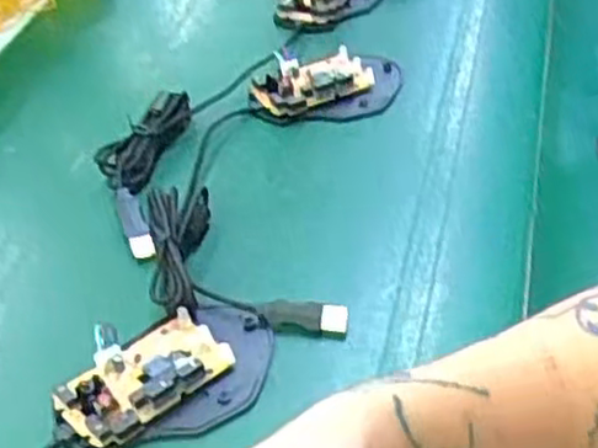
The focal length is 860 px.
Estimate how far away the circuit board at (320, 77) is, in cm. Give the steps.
Opposite edges: (251, 100), (363, 61)
Actual size ≈ 8.4 cm
Apparent size = √((363 − 251)² + (100 − 61)²) = 119 px
Depth = focal length × actual size / apparent size = 860 × 8.4 / 119 = 60.7 cm
